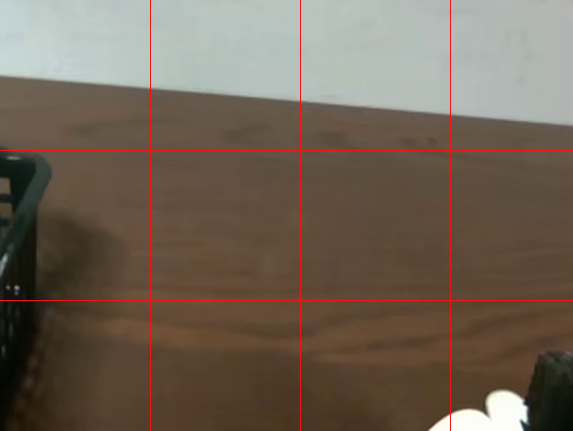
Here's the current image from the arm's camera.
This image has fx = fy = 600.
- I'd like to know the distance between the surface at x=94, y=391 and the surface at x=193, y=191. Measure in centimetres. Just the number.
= 19.3
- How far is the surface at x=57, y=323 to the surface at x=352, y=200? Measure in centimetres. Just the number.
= 24.2
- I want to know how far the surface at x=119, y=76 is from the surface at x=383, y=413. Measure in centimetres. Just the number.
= 42.5
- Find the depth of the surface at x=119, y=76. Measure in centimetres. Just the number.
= 58.5
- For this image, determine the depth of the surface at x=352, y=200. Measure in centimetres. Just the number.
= 47.3
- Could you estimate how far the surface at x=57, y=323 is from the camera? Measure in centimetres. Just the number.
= 32.7
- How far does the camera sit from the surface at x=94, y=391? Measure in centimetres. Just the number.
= 29.5
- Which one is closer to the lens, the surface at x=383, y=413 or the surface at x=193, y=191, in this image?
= surface at x=383, y=413
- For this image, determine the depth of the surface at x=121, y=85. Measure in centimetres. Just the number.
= 59.2
